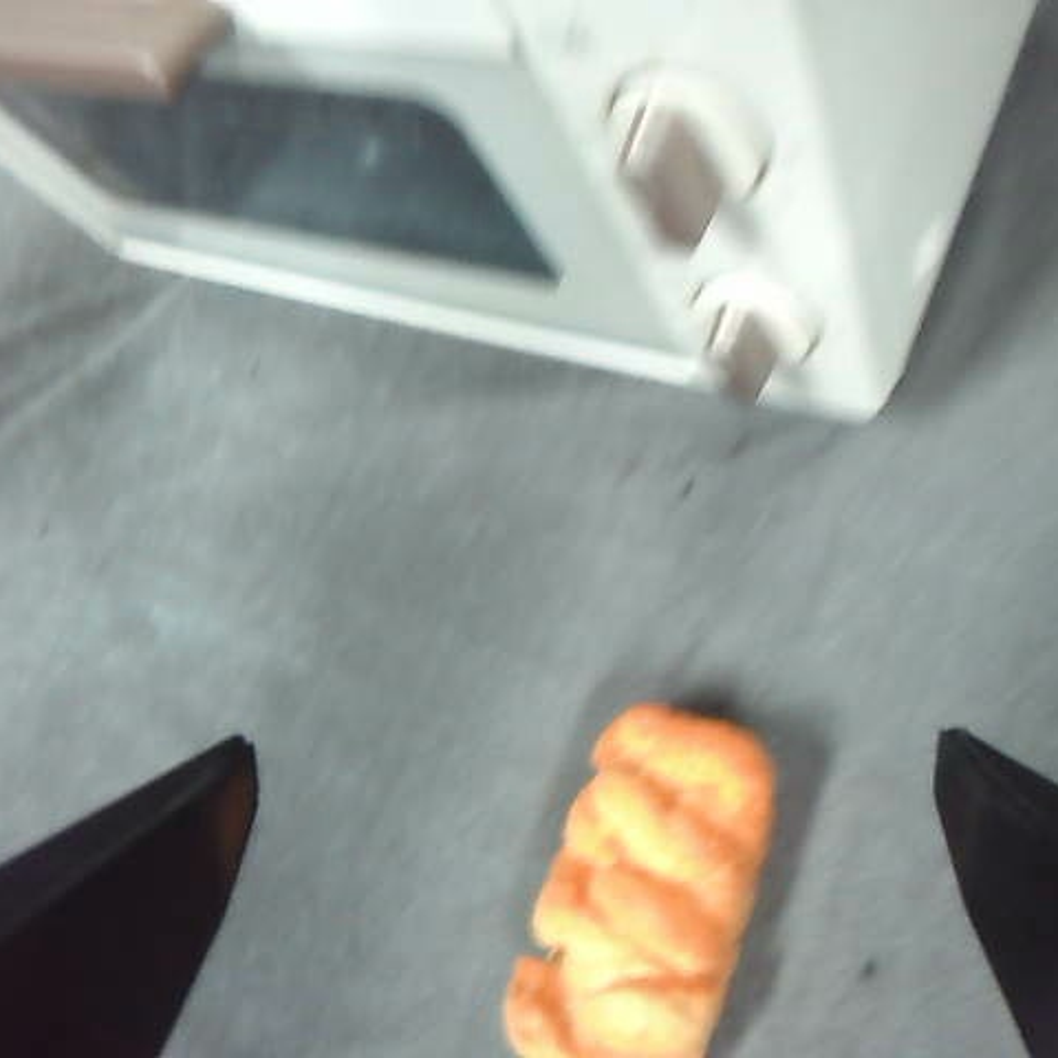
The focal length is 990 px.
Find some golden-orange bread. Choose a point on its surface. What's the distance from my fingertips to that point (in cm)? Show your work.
Where the fingertips would meet: pixel (603, 764), depth ≈ 12.3 cm
Golden-orange bread: pixel (644, 904), depth ≈ 27.2 cm
Forward = object depth - fingertip depth = 27.2 - 12.3 = 14.9 cm
Right of the fingertips ≈ 1.3 cm
Down from the fingertips ≈ 7.4 cm
Straight-line distance = √(forward² + right² + down²) = √(14.9² + 1.3² + 7.4²) = 16.7 cm
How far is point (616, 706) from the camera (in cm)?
33.6
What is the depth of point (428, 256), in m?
0.335
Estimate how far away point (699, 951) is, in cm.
26.8
